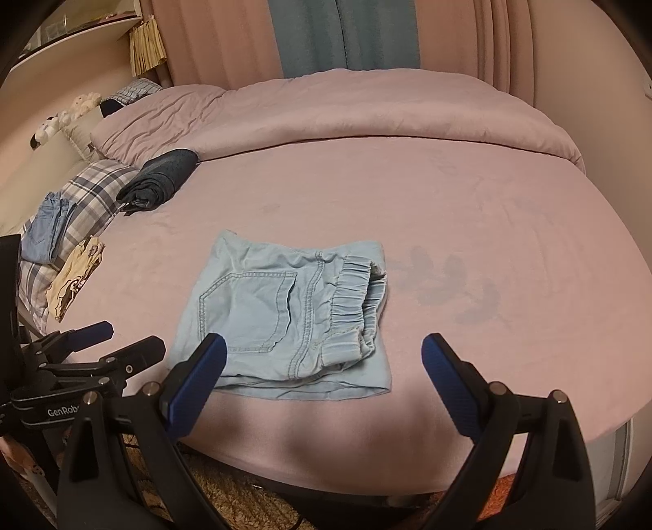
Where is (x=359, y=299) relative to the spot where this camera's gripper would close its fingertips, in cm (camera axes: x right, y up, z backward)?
(2.9, 0.8, -9.5)

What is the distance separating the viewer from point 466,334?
212 millimetres

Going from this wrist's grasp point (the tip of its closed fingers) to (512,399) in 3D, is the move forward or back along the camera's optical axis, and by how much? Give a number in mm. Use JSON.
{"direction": "back", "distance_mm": 72}

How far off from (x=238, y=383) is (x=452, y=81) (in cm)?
115.1

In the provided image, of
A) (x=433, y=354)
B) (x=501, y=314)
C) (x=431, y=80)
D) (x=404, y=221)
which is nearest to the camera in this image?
(x=433, y=354)

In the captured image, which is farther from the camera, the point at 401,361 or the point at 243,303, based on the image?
the point at 243,303

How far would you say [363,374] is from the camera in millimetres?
198

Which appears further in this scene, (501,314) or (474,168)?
(474,168)

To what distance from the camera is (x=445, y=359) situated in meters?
0.090

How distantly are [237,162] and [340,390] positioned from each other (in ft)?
1.969

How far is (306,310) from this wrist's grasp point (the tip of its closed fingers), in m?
0.120

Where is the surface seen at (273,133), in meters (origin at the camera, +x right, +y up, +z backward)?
(-0.140, 0.353, -0.581)

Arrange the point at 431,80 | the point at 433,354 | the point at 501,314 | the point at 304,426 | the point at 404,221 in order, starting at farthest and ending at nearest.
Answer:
the point at 431,80, the point at 404,221, the point at 501,314, the point at 304,426, the point at 433,354

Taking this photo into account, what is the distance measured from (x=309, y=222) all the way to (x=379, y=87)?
0.642 m

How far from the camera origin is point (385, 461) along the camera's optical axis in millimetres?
151

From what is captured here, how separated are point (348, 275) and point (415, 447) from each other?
6.65 inches

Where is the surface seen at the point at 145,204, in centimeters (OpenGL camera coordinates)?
(-47.6, 16.5, -51.4)

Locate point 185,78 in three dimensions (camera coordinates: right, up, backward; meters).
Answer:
(-0.875, 1.174, -1.019)

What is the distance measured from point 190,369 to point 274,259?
7.96 inches

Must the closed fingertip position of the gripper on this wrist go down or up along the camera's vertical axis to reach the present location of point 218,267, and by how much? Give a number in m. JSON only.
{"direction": "up", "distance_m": 0.037}

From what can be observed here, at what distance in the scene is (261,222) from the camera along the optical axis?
38.3cm

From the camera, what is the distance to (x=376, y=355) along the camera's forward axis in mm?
209

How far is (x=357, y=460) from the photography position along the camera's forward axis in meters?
0.155

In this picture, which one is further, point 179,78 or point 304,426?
point 179,78

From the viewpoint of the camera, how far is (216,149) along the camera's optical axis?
2.041 ft

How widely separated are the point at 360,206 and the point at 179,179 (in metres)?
0.510

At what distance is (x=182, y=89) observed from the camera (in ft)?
2.854
